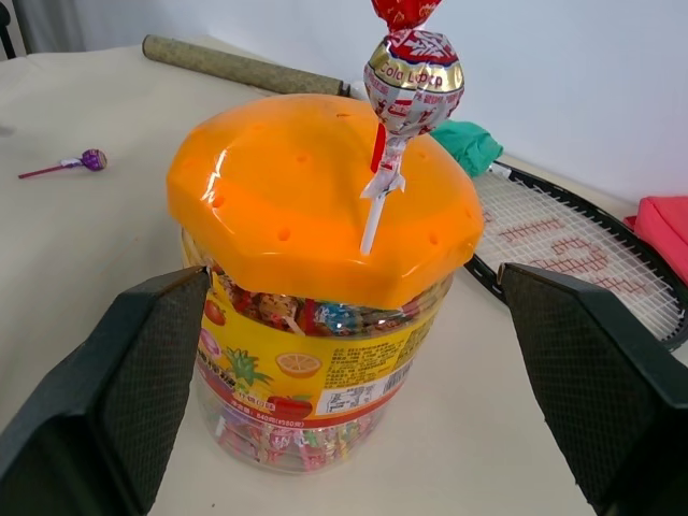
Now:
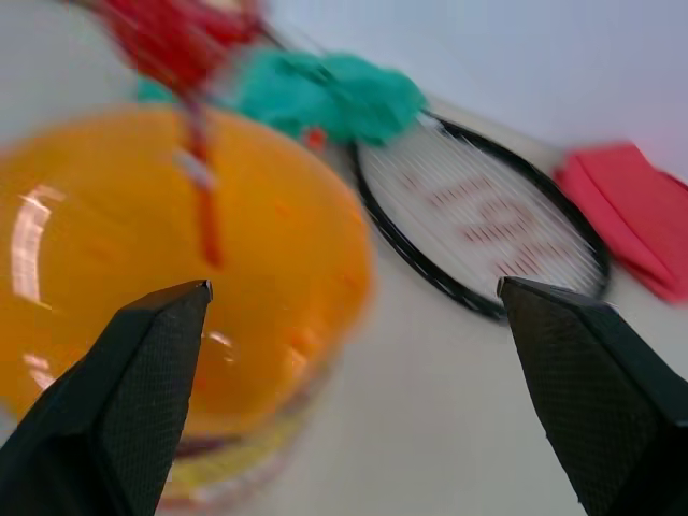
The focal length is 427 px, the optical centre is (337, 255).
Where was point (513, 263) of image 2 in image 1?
hidden
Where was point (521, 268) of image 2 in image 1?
hidden
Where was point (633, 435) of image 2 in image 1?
on the gripper
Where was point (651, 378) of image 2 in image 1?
on the gripper
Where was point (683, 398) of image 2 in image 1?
on the gripper
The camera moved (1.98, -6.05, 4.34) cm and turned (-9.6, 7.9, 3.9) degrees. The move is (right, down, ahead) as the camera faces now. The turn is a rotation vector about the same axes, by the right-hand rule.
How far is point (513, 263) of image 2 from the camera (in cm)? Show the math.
Same point in image 1: hidden, so can't triangulate
Estimated depth ≈ 43.5 cm
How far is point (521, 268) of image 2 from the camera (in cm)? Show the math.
Same point in image 1: hidden, so can't triangulate
Estimated depth ≈ 43.5 cm
